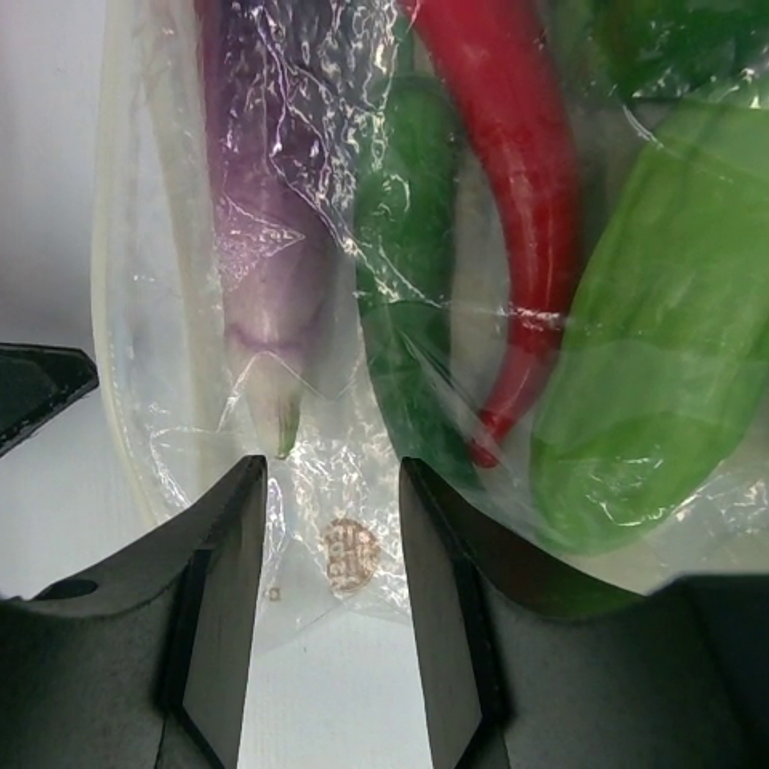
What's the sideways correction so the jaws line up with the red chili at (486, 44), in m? 0.040 m right
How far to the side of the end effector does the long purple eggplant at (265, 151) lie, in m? 0.018 m left
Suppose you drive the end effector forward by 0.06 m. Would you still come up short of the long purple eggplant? yes
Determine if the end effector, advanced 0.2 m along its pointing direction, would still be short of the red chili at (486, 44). no
